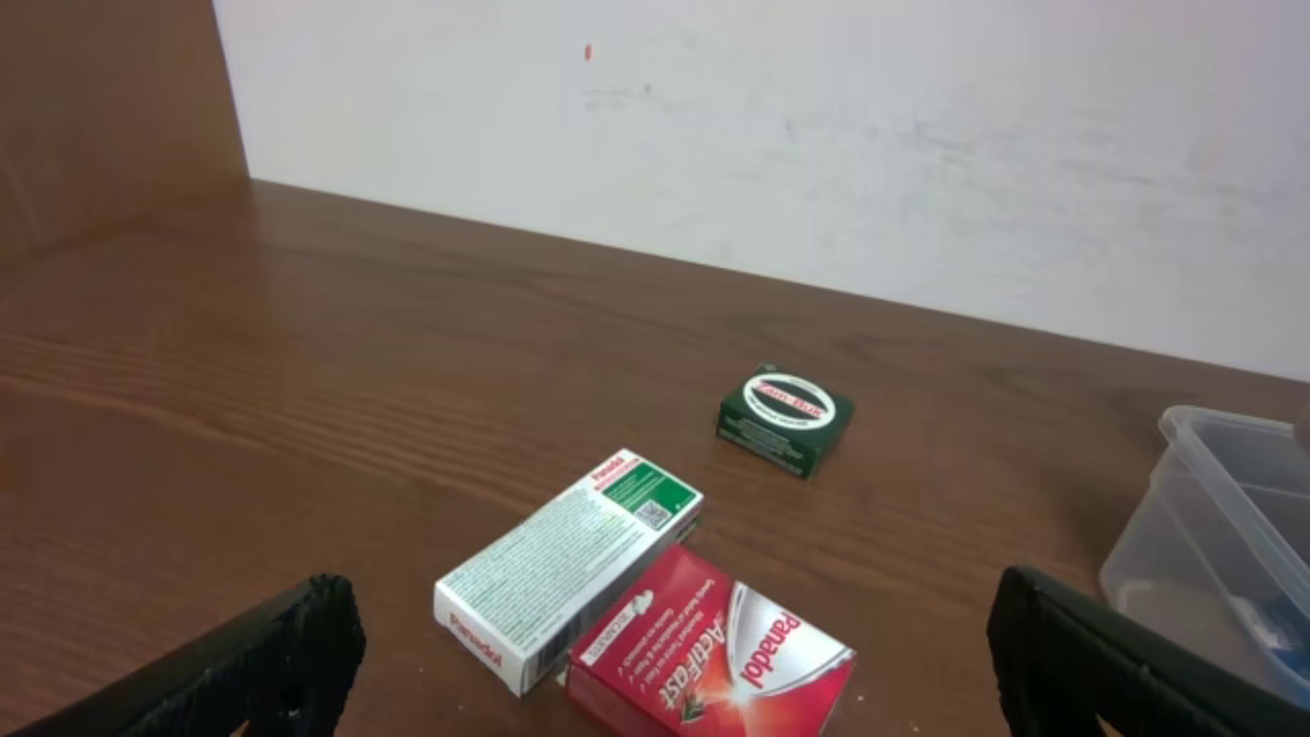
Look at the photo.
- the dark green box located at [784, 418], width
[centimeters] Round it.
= 6
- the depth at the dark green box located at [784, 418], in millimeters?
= 383
